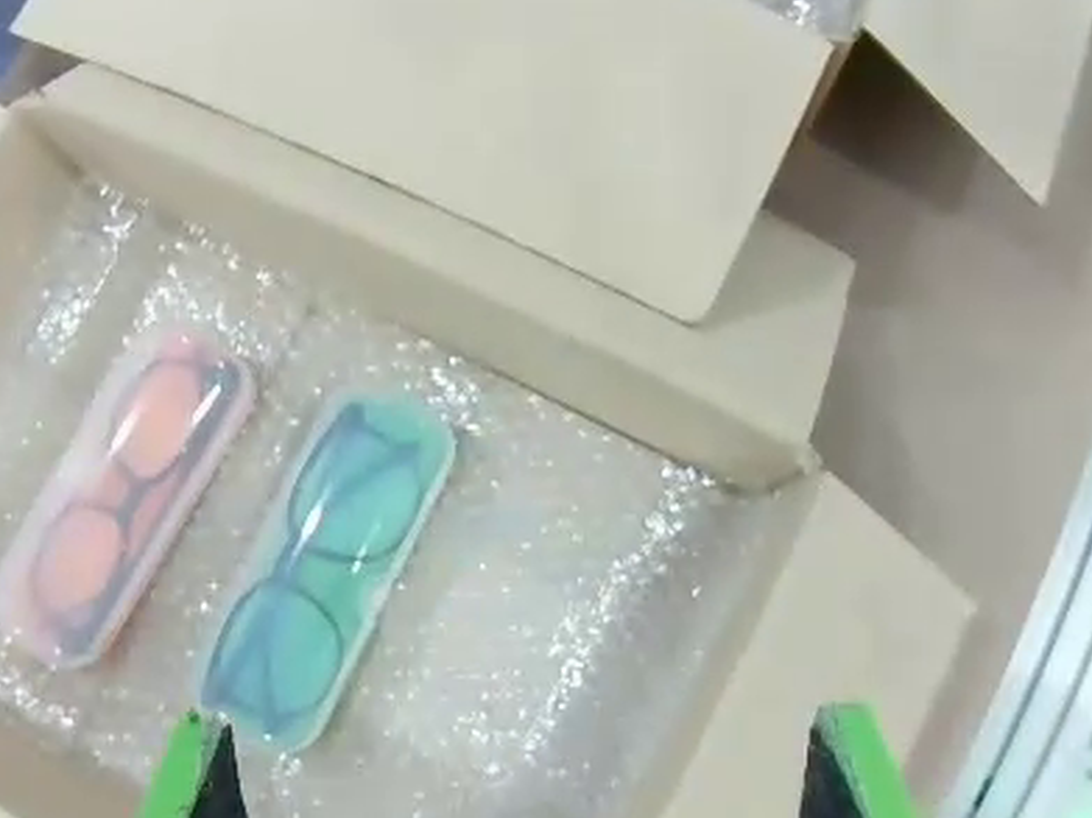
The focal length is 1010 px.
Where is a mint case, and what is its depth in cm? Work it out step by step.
Location: (328, 565)
Edge pixels: (249, 735), (407, 396)
Apparent size = √((407 - 249)² + (735 - 396)²) = 374 px
True size ≈ 15.7 cm
Depth = focal length × true size / apparent size = 1010 × 15.7 / 374 = 42.4 cm
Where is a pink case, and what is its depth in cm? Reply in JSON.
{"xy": [124, 489], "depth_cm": 45.1}
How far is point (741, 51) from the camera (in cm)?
36.5
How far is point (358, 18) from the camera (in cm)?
40.8
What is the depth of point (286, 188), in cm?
40.6
